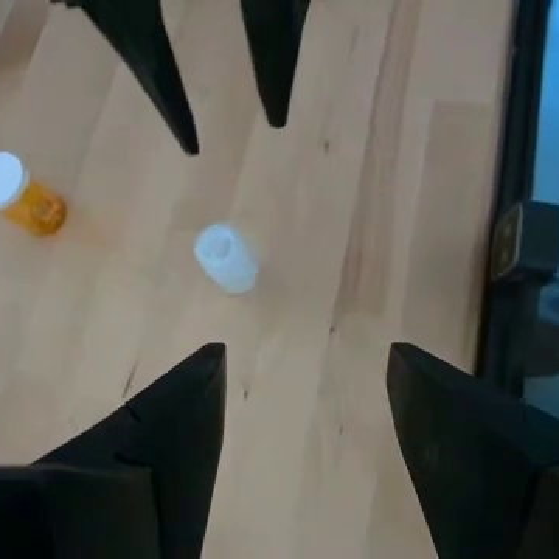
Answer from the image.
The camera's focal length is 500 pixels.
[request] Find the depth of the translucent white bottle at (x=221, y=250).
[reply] ~0.327 m
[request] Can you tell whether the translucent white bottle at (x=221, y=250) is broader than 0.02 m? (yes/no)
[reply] yes
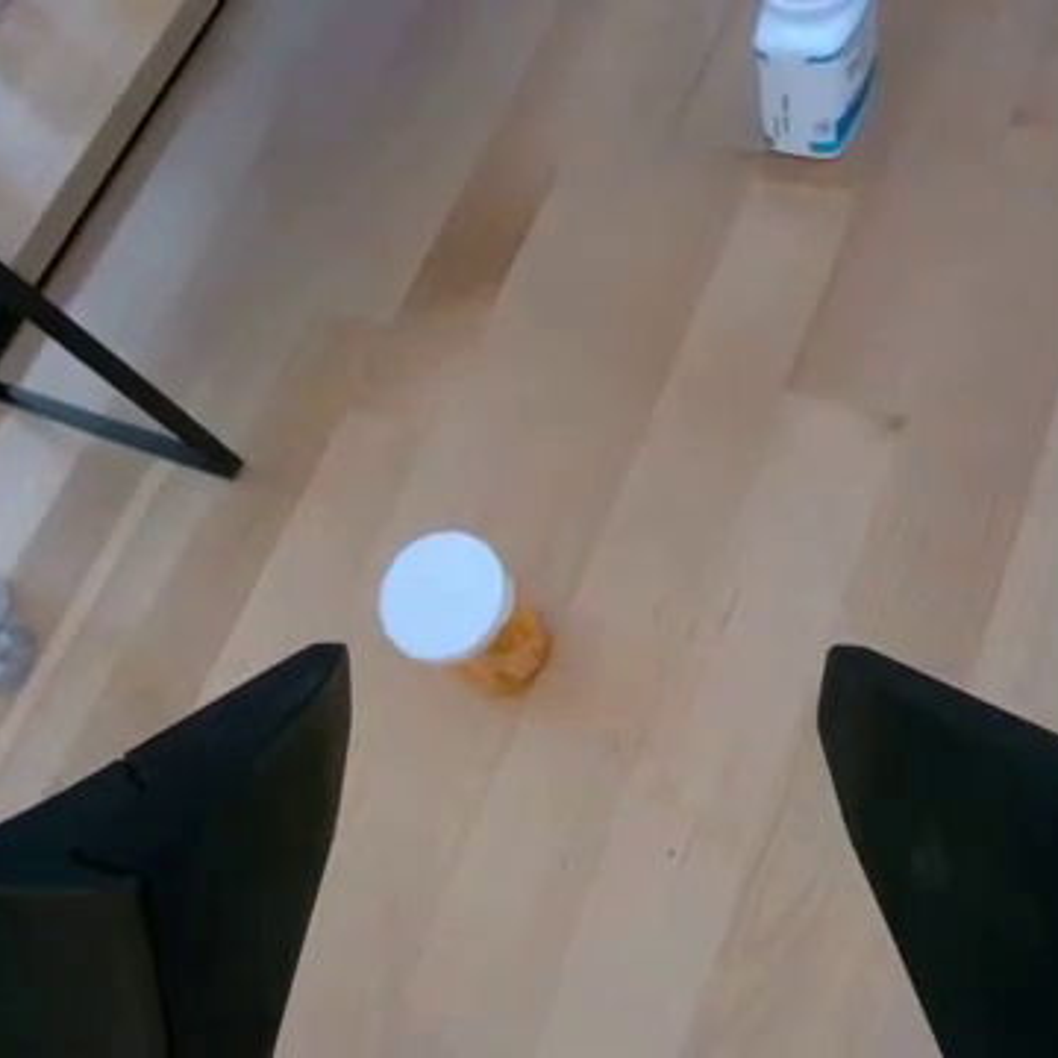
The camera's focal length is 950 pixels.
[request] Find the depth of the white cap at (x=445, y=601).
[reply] ~0.316 m
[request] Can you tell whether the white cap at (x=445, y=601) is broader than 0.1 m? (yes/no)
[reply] no
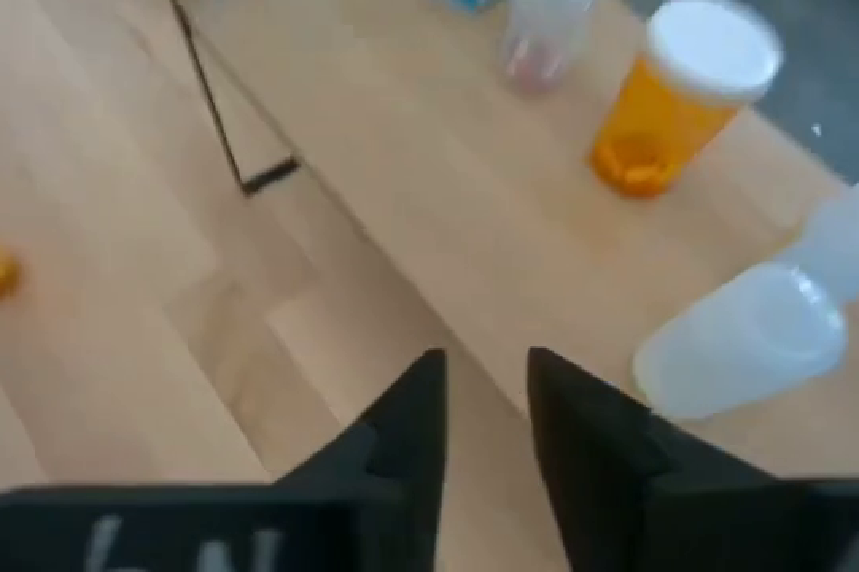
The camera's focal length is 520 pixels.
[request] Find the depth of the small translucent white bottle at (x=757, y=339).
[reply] ~0.133 m
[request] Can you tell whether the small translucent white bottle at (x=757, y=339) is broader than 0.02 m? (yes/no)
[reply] yes
